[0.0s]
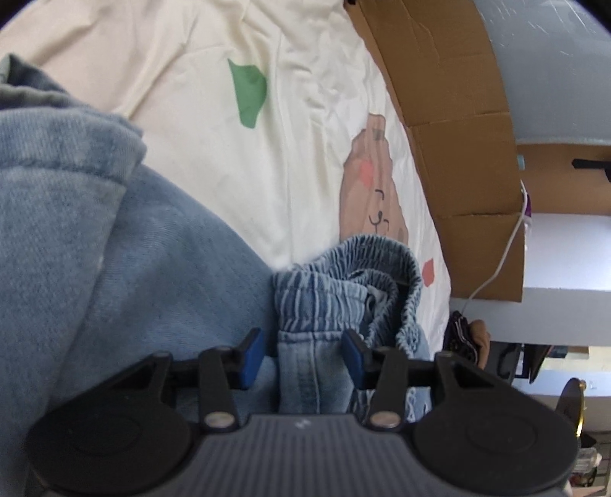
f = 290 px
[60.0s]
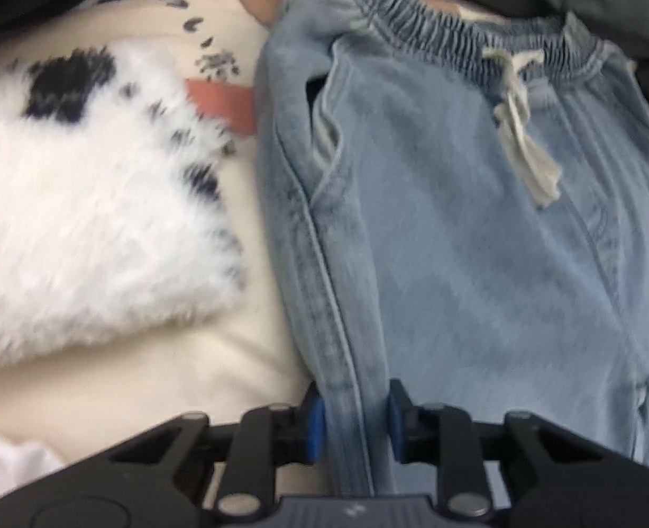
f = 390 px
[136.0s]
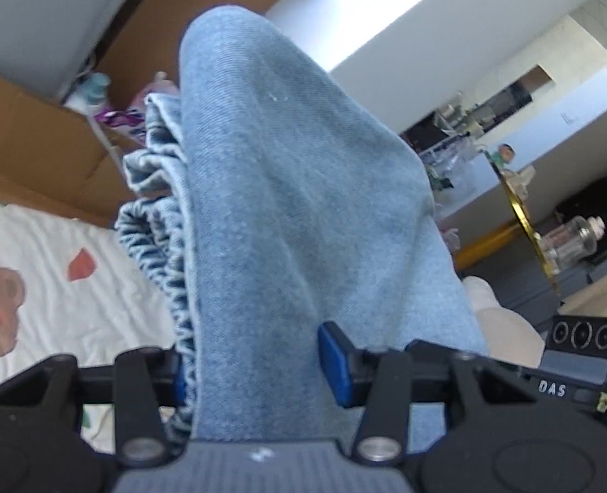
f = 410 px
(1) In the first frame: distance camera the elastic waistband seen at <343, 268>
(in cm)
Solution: 23.1 cm
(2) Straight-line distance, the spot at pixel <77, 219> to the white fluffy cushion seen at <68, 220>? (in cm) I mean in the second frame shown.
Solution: 0.3 cm
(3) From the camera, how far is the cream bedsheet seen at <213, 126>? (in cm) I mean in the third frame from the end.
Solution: 15.2 cm
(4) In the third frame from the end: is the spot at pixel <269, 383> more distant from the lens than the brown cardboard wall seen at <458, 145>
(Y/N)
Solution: N
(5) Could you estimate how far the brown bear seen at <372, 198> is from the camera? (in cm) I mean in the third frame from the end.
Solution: 30.6 cm
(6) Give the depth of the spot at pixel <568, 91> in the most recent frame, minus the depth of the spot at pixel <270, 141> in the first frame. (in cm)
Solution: 213.8 cm
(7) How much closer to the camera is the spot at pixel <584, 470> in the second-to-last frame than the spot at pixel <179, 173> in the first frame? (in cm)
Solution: 8.3 cm
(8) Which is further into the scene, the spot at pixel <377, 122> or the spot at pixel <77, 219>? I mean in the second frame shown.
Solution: the spot at pixel <377, 122>
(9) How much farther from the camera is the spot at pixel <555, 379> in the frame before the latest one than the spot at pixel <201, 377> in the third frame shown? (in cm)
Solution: 10.0 cm
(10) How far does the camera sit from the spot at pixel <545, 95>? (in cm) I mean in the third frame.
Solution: 253.0 cm
